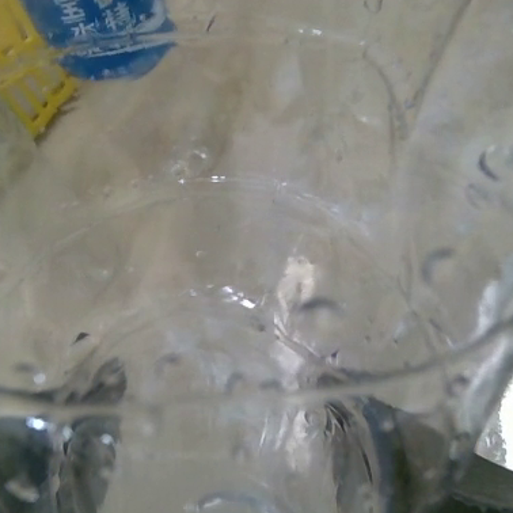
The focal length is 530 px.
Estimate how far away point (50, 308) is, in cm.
47.2
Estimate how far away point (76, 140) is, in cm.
53.9
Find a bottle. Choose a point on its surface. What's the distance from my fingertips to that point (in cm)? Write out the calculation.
Where the fingertips would meet: pixel (222, 378), depth ≈ 14.8 cm
Bottle: pixel (99, 8), depth ≈ 23.6 cm
Ahead = object depth − fingertip depth = 23.6 − 14.8 = 8.8 cm
Right of the fingertips ≈ -6.0 cm
Down from the fingertips ≈ -15.1 cm
Straight-line distance = √(ahead² + right² + down²) = √(8.8² + (-6.0)² + (-15.1)²) = 18.5 cm
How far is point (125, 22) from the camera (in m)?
0.246
